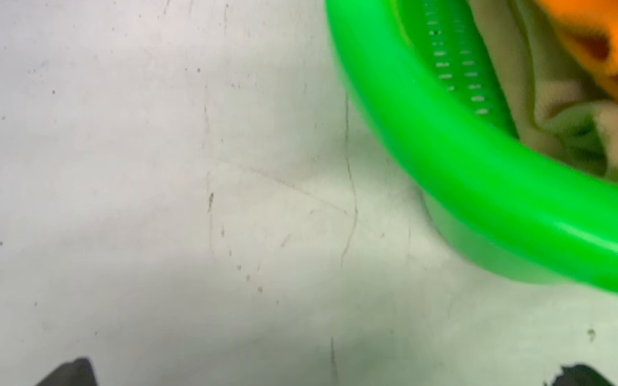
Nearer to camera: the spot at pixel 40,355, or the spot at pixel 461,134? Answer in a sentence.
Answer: Of the spot at pixel 40,355 and the spot at pixel 461,134, the camera is closer to the spot at pixel 461,134.
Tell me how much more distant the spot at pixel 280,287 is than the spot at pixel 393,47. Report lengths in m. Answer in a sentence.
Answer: From the viewpoint, the spot at pixel 280,287 is farther than the spot at pixel 393,47 by approximately 0.075m.
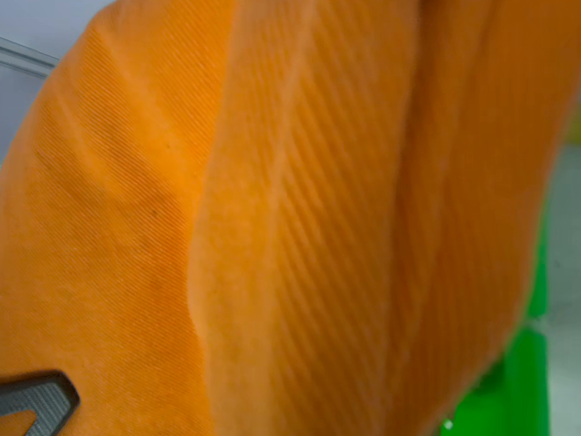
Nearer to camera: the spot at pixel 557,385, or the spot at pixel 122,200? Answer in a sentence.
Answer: Of the spot at pixel 557,385 and the spot at pixel 122,200, the camera is closer to the spot at pixel 122,200.
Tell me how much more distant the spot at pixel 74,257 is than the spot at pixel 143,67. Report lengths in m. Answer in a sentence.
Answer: From the viewpoint, the spot at pixel 74,257 is farther than the spot at pixel 143,67 by approximately 0.022m.
